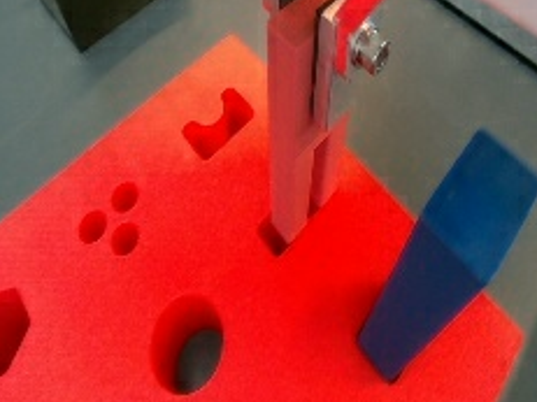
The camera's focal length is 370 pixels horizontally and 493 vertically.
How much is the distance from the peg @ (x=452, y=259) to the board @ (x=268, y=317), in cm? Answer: 11
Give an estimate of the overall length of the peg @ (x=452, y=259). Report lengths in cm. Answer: 10
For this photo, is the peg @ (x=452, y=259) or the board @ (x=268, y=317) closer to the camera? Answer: peg
